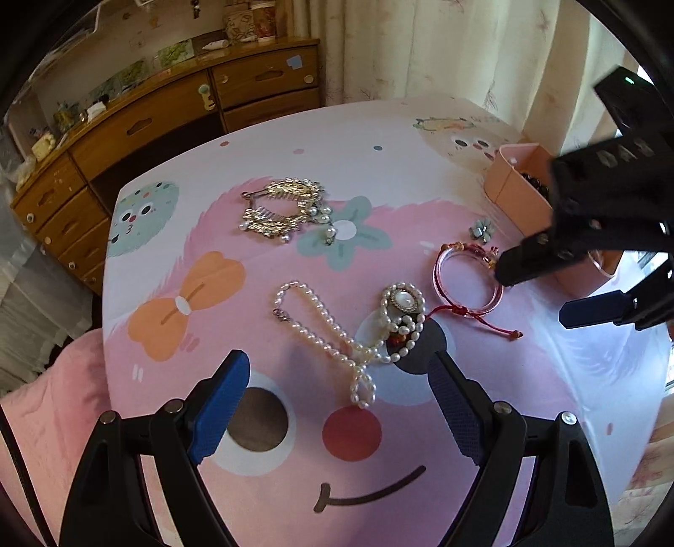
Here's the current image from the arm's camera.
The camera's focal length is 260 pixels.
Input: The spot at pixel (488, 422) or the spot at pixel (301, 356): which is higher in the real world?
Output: The spot at pixel (488, 422).
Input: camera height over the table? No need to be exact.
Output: 6 inches.
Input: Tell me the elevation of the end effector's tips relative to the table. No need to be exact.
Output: 1 inch.
